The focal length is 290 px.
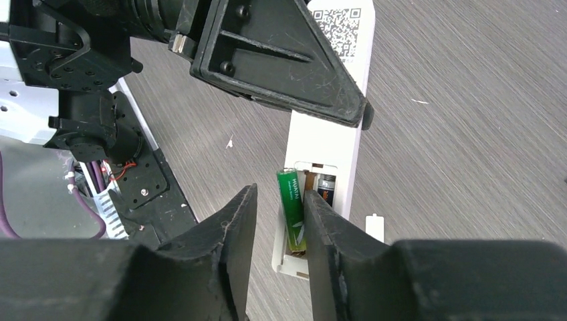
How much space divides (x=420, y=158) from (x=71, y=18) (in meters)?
0.410

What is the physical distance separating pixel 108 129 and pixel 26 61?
153mm

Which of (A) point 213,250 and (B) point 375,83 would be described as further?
(B) point 375,83

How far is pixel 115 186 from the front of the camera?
44.8cm

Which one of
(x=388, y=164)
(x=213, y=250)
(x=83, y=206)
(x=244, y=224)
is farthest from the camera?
(x=83, y=206)

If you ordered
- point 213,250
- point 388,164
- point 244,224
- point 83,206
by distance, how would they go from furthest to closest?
point 83,206 → point 388,164 → point 244,224 → point 213,250

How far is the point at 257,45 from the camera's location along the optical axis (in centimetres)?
14.5

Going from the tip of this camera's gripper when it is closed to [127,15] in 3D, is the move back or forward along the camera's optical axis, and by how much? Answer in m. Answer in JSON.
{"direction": "forward", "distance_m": 0.043}

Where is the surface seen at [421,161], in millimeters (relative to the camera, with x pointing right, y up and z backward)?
(193, 0, -407)

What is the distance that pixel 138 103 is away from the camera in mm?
485

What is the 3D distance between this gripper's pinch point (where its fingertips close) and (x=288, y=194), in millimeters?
7

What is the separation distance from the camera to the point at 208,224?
0.305 feet

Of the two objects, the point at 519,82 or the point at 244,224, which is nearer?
the point at 244,224

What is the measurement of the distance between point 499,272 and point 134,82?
56.5 centimetres

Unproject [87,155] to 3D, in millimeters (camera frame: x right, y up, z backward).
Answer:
(-251, 8, -363)

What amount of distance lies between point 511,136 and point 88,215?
25.05 inches

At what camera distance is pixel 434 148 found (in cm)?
40.9

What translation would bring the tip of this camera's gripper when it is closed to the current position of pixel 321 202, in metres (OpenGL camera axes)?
(0.018, 0.000, 0.033)

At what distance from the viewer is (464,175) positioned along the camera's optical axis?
0.396 metres

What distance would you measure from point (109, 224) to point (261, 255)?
9.38 inches

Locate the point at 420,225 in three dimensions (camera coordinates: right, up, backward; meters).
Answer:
(0.181, -0.085, -0.387)

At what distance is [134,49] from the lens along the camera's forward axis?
1.684ft

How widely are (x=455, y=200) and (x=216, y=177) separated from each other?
339 millimetres

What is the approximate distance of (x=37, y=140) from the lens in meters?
0.315

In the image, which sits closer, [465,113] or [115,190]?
[465,113]

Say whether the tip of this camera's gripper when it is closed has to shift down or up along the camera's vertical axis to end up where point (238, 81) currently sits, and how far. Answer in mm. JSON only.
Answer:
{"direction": "up", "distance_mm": 58}

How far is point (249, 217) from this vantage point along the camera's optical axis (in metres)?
0.119
